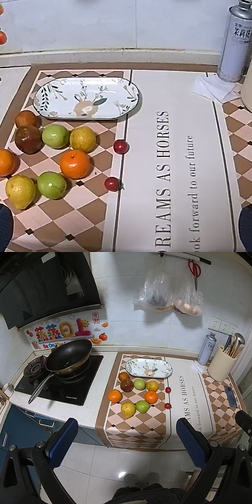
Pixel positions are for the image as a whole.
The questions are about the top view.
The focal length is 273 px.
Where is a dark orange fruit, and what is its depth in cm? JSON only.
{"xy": [26, 119], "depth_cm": 62.1}
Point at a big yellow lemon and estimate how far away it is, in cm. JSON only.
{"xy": [20, 191], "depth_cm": 48.3}
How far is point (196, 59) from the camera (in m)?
0.798
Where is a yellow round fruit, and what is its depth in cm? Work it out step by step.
Pixel: (82, 138)
Edges: (69, 137), (96, 140)
Span in pixels = √((96 - 69)² + (140 - 137)²) = 27 px
True span ≈ 5.9 cm
Depth = focal length × true span / span in pixels = 273 × 5.9 / 27 = 59.7 cm
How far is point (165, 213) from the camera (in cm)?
50.2
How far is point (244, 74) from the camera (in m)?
0.772
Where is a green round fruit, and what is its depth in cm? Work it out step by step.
Pixel: (55, 136)
Edges: (41, 136), (69, 136)
Span in pixels = 69 - 41 = 28 px
True span ≈ 6.2 cm
Depth = focal length × true span / span in pixels = 273 × 6.2 / 28 = 60.5 cm
